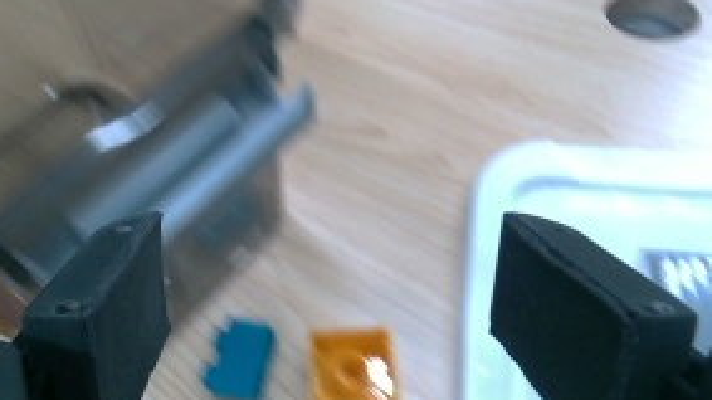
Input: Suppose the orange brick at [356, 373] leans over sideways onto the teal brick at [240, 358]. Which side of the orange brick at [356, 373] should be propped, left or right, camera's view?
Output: left
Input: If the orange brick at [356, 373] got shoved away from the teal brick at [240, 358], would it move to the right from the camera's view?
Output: yes
